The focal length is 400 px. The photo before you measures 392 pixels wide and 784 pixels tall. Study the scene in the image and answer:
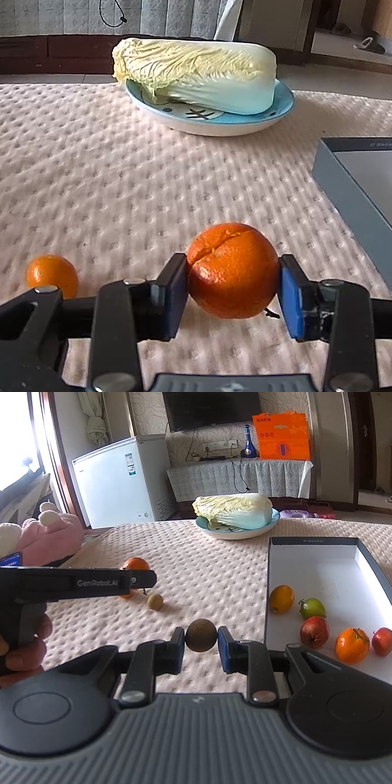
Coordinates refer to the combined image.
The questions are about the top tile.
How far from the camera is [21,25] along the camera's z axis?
1.555 m

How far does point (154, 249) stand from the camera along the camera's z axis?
0.292m

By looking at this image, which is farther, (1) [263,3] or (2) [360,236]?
(1) [263,3]

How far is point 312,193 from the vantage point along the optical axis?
364 mm

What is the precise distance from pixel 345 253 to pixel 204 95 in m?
0.238

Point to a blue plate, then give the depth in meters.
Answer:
[284,104], 0.459 meters

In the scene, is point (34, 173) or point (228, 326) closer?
point (228, 326)

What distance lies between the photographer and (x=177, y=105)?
18.77 inches

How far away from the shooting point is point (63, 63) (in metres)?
1.676

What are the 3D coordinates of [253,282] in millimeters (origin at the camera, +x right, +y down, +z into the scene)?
(19, 29, 133)

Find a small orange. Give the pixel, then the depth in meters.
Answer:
[53,275], 0.231 meters

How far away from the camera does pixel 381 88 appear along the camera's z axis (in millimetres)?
2139

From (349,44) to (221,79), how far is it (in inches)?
114.15

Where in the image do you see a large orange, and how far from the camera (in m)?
[234,271], 0.133 m

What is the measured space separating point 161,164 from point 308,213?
0.144 m

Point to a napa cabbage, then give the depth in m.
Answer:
(198, 67), 0.429 m

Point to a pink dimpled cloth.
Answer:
(20, 166)

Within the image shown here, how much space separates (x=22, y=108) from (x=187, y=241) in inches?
11.41

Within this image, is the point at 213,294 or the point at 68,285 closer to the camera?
the point at 213,294

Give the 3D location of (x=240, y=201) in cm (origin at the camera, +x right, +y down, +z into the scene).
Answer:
(3.8, 0.5, 34.7)

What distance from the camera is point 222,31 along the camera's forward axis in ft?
5.461

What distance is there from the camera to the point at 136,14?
1589mm
